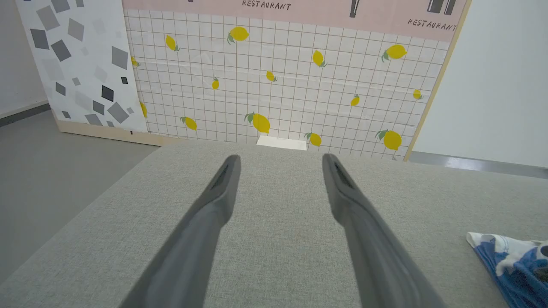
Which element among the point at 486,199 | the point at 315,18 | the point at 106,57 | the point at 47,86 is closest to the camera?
the point at 486,199

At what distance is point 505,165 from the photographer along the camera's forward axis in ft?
3.58

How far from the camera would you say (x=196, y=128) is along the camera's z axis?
99.5cm

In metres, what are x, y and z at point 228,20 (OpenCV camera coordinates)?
(-0.161, -0.459, 0.764)

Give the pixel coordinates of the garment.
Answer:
[513,265]

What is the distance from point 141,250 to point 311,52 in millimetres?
787

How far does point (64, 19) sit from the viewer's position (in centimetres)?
81.6

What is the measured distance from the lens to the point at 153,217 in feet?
0.86

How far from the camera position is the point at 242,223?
10.10 inches

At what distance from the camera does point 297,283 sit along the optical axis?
19.8cm

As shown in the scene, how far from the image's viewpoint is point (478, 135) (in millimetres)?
1031

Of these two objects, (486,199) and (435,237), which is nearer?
(435,237)

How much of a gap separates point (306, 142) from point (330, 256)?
758 mm

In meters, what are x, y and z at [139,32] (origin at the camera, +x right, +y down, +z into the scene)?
(-0.524, -0.449, 0.814)

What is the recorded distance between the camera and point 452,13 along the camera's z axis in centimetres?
68.0

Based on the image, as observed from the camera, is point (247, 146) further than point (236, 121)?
No

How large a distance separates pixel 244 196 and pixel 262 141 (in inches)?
25.19

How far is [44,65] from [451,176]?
1.57 metres
